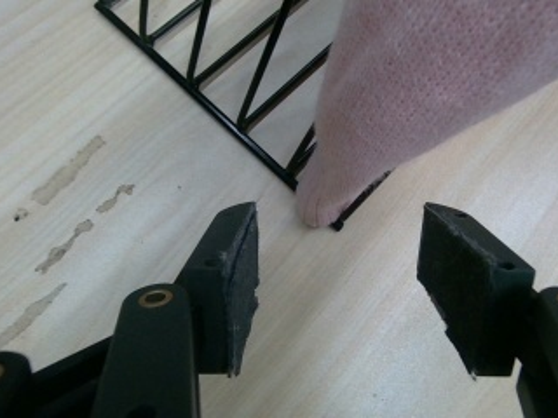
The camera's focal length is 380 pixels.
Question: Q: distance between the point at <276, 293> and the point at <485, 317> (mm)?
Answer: roughly 106 millimetres

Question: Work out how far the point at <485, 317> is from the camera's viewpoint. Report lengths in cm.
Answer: roughly 7.1 centimetres

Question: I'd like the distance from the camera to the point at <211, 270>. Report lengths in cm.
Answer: roughly 7.4 centimetres

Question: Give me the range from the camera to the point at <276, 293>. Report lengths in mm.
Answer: roughly 167 millimetres

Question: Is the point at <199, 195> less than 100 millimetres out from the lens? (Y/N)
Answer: N

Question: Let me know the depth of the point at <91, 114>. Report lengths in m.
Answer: roughly 0.183 metres

